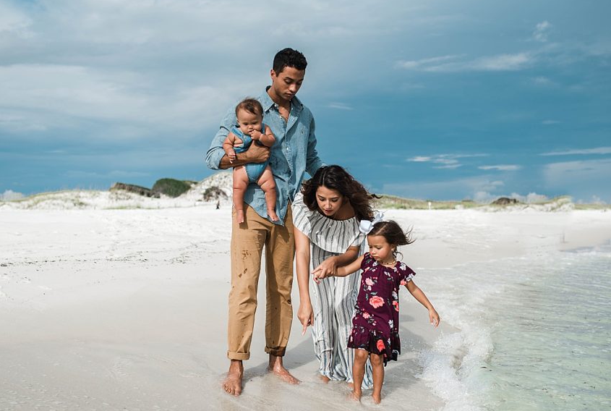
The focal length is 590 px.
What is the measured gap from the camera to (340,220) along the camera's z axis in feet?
13.0

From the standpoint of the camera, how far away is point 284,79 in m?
3.79

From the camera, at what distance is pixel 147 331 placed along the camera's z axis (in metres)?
4.83

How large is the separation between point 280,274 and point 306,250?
327 millimetres

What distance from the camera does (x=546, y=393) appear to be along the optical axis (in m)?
4.22

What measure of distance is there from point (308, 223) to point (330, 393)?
3.68 feet

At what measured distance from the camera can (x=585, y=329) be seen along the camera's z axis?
6219 mm

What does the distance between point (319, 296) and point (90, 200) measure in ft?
45.6

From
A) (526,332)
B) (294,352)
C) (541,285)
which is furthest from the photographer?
(541,285)

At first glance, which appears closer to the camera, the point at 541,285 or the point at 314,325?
the point at 314,325

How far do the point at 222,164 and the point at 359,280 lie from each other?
4.12 feet

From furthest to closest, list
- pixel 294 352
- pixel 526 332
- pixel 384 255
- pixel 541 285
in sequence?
pixel 541 285, pixel 526 332, pixel 294 352, pixel 384 255

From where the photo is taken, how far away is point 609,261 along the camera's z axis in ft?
38.7

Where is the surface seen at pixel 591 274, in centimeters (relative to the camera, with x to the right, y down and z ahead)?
(480, 116, 1002)

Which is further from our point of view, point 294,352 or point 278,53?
point 294,352

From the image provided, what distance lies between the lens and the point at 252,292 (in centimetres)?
394

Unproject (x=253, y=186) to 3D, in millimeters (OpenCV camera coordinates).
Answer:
(-347, -127, 3904)

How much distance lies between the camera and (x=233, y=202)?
12.8 feet

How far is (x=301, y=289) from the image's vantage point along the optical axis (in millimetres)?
3821

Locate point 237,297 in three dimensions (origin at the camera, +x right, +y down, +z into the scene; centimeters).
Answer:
(-45, 61, 391)

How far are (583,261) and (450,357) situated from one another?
7.90 m

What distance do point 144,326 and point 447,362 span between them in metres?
2.52
